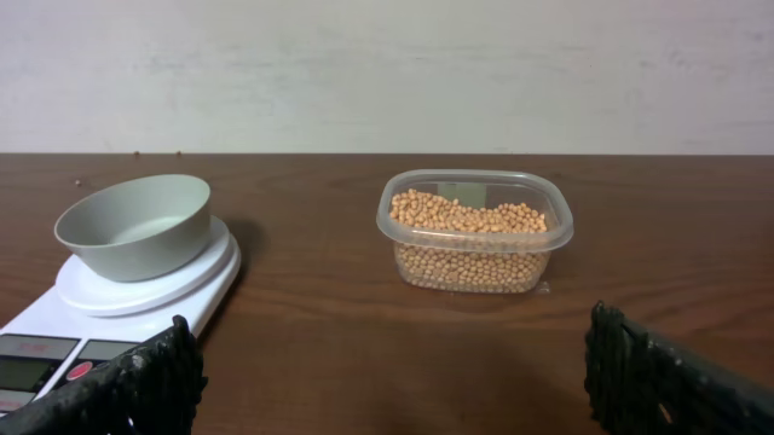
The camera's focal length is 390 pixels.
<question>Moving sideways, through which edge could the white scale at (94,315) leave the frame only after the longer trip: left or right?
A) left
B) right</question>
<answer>B</answer>
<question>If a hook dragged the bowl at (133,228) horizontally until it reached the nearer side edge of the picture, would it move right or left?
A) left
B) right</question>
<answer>A</answer>
